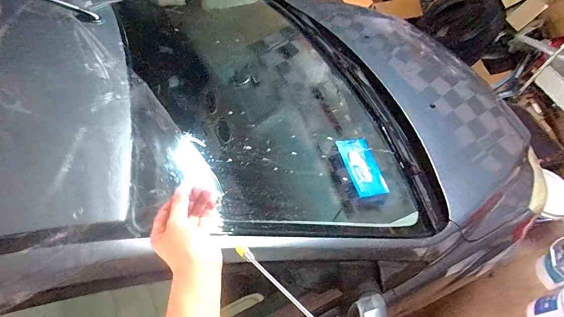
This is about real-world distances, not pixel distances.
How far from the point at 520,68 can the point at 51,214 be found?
9.443ft

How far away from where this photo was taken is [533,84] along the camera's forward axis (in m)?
2.215

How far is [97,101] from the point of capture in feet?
2.150

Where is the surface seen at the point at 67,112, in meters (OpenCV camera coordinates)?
(-0.405, -0.087, 0.623)

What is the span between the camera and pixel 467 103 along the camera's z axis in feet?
6.827

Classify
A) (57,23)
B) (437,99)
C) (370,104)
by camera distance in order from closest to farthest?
(57,23), (370,104), (437,99)

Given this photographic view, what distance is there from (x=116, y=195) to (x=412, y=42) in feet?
7.263

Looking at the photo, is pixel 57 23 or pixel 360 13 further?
pixel 360 13

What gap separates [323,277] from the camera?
36.65 inches

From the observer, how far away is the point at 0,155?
53.8 cm

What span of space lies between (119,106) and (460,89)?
2.024 m

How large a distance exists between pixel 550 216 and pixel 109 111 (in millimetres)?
2090

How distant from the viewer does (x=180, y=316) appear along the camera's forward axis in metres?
0.363

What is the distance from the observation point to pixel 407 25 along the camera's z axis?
2187 millimetres

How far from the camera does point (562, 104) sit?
83.24 inches

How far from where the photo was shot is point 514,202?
6.051 ft

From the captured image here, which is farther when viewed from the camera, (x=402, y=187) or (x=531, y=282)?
(x=531, y=282)

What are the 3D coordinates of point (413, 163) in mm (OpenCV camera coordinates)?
(478, 19, 1202)

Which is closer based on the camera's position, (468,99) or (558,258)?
(558,258)

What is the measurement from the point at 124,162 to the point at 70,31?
0.385 m

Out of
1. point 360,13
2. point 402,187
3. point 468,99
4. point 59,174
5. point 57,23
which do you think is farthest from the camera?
point 360,13

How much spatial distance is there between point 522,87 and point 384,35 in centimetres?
105.0

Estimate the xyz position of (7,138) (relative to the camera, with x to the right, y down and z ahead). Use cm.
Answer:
(-46.4, -3.4, 55.8)
